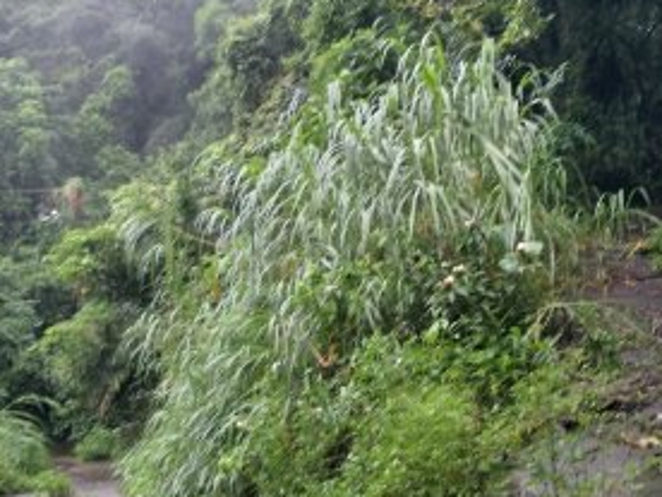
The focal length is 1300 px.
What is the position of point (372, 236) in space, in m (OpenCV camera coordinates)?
(0.28, -0.08, 8.48)

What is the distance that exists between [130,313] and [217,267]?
6.45 metres

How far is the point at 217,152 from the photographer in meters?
13.6

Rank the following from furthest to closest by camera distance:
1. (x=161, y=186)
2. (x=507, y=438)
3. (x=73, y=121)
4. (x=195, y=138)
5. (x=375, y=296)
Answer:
(x=73, y=121)
(x=195, y=138)
(x=161, y=186)
(x=375, y=296)
(x=507, y=438)

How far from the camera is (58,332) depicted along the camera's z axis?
55.3ft

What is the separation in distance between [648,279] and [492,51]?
208cm

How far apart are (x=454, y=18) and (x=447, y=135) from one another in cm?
392

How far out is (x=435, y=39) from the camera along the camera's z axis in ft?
33.3

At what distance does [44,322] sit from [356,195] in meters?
16.1

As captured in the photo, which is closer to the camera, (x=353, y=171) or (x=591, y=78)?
(x=353, y=171)

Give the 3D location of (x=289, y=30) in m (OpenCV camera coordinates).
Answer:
(-0.55, -2.89, 17.48)

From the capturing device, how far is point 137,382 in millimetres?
16320

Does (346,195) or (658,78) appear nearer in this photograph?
(346,195)

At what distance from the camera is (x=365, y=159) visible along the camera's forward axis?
8.75 m

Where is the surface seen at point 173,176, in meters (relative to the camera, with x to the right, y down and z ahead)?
(-1.80, -0.82, 15.23)

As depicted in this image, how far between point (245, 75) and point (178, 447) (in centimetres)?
922

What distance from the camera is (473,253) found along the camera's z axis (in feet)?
26.9

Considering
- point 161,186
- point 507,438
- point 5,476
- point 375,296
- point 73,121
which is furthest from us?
point 73,121

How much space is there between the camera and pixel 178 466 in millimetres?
9320

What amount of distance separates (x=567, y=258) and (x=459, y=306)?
1.09 meters

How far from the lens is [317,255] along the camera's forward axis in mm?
8693

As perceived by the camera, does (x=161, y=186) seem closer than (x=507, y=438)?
No

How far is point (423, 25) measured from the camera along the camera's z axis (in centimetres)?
1348
